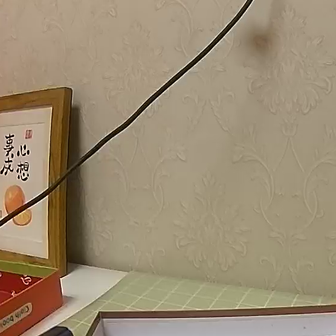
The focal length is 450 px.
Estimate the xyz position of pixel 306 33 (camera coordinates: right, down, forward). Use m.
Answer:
(0.200, -0.206, 0.634)

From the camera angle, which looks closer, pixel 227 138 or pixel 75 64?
pixel 227 138

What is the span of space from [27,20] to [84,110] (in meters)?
0.255

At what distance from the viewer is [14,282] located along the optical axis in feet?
2.348

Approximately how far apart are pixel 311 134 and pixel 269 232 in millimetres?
171

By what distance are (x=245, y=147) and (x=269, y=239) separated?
0.499 ft

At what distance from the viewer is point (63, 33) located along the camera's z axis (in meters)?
0.845

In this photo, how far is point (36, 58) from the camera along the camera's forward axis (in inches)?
34.89

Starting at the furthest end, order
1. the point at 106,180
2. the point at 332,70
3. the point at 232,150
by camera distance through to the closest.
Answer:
the point at 106,180 > the point at 232,150 > the point at 332,70

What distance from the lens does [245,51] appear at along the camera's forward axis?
0.681 metres

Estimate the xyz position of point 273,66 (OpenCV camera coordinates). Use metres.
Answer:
(0.157, -0.157, 0.664)

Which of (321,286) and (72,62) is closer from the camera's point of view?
(321,286)

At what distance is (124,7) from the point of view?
77.4cm

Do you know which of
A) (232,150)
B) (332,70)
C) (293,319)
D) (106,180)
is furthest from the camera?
(106,180)

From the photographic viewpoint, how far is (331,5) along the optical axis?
609mm

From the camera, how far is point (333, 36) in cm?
61.4

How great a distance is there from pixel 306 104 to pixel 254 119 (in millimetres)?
85

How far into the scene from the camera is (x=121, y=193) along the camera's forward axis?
821 mm

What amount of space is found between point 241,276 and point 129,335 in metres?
0.254

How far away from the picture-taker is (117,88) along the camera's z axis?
31.45 inches

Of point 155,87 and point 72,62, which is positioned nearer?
point 155,87

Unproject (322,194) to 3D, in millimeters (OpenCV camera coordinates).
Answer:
(232, 37, 652)

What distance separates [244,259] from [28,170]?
0.443 m
